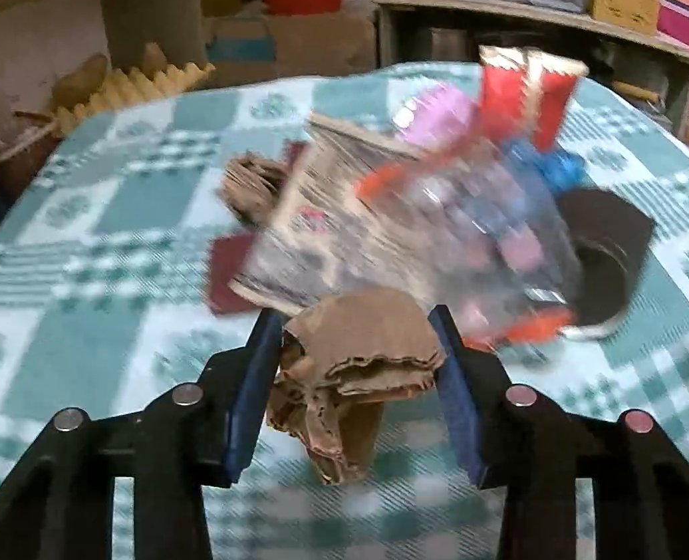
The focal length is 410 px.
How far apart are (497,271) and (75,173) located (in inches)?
15.01

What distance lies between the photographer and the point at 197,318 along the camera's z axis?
0.685ft

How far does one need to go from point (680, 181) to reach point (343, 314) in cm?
36.9

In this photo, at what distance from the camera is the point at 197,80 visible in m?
0.662

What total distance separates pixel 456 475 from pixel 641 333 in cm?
12.8

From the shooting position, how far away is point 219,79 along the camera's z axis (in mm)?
747

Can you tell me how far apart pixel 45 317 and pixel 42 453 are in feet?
0.652

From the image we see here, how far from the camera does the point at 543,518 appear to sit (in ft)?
0.155

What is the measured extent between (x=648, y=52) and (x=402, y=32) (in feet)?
1.993

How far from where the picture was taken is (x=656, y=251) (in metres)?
0.223

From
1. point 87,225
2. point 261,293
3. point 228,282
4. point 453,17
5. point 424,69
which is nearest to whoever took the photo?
point 261,293

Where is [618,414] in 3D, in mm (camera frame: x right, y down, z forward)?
(124, 68, 152)

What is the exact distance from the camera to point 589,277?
16.4 cm

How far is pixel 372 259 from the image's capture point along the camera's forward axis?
0.194 m

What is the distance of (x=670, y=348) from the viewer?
0.169 metres

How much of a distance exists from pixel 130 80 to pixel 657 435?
2.923 ft

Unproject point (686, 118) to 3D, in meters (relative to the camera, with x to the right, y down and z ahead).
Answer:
(0.789, -0.332, 0.644)

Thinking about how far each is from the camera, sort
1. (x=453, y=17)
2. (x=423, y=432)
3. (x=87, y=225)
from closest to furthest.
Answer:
(x=423, y=432) < (x=87, y=225) < (x=453, y=17)

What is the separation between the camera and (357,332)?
0.096 metres

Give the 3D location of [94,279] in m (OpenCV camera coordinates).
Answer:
(-0.161, 0.005, 0.231)

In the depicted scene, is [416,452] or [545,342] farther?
[545,342]

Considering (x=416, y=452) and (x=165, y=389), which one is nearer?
(x=416, y=452)
